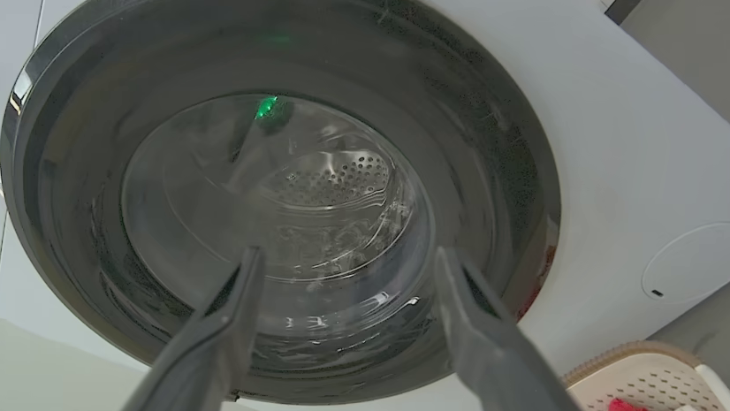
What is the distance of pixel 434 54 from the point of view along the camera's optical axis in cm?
30.1

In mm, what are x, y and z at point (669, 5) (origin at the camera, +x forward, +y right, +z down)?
(832, 553, -364)

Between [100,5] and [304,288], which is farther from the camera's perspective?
[304,288]

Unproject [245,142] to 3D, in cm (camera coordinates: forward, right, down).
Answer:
(42.5, -11.7, -6.1)

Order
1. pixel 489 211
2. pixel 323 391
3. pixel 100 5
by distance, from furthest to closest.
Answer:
pixel 323 391 > pixel 489 211 > pixel 100 5

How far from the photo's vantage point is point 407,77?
1.038ft

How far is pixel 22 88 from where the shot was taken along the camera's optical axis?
1.036 ft

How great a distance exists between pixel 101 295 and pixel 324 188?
0.269m

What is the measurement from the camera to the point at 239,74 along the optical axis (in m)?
0.326

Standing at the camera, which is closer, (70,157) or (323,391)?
(70,157)

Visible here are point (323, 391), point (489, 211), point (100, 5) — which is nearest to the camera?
point (100, 5)

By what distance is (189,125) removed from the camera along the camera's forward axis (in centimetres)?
38.6

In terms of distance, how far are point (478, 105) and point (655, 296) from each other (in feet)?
1.199

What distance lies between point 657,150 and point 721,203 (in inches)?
4.30

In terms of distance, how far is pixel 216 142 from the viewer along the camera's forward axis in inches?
16.36

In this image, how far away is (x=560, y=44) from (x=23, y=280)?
58.7 cm

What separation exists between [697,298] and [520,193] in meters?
0.323

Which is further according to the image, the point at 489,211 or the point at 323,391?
the point at 323,391

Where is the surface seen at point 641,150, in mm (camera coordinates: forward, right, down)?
(404, 246, -49)

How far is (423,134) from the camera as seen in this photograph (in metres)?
0.355

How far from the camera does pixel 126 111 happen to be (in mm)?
344

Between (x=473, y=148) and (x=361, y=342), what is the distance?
28.2cm

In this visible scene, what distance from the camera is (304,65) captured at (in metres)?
0.318
